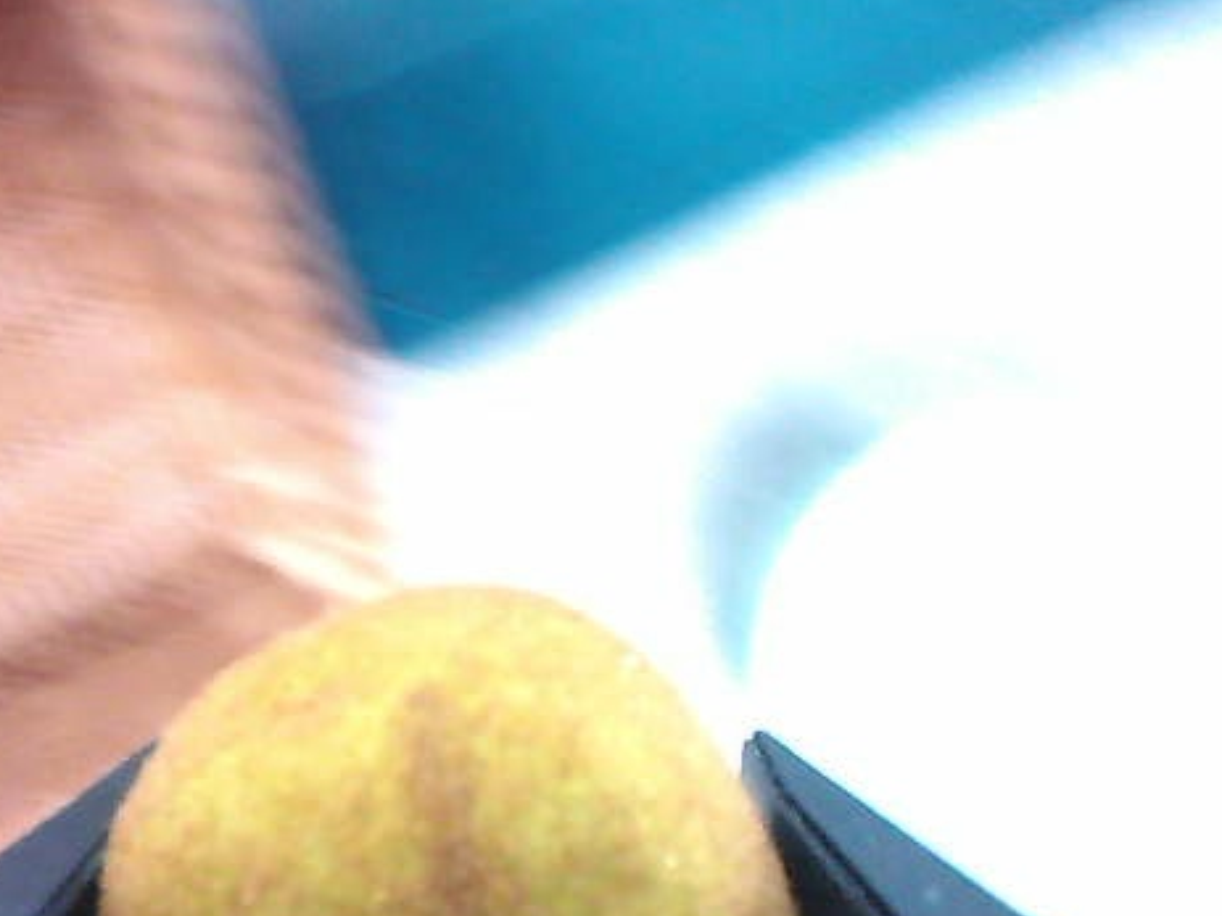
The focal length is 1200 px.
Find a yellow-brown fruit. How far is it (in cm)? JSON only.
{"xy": [463, 864], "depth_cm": 8.2}
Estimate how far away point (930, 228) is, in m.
0.304
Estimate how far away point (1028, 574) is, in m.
0.315
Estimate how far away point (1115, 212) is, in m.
0.311
